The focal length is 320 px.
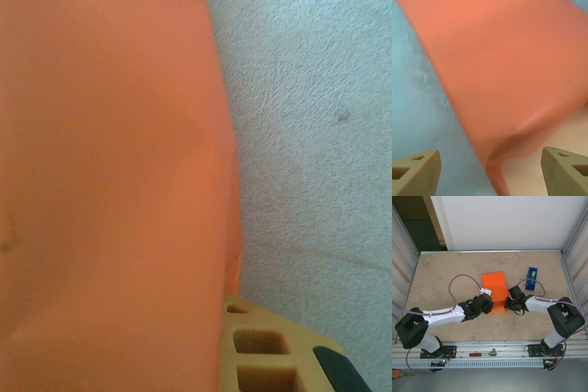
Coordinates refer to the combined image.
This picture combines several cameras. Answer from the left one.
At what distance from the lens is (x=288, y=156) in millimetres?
82

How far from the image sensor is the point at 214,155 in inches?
2.52

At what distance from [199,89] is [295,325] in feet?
0.188

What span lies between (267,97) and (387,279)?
5.4cm

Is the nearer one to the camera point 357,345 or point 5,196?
point 5,196

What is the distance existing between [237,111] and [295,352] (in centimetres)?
6.0

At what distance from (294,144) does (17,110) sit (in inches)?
2.41

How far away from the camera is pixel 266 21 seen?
81mm

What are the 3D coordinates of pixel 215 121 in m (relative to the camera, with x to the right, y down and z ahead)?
(0.004, -0.017, 0.071)

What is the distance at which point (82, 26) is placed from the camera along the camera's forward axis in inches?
2.45

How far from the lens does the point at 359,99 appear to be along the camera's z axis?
0.073 meters

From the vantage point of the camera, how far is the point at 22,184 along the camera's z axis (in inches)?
2.07

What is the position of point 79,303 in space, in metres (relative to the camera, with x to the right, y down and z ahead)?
(-0.017, 0.016, 0.048)

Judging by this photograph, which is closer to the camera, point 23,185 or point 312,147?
point 23,185

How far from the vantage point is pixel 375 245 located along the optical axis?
0.248 ft

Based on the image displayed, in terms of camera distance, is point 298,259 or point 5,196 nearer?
point 5,196

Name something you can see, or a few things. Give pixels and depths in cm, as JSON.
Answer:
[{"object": "sheet", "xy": [84, 180], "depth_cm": 5.5}]

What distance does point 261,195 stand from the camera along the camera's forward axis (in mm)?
87
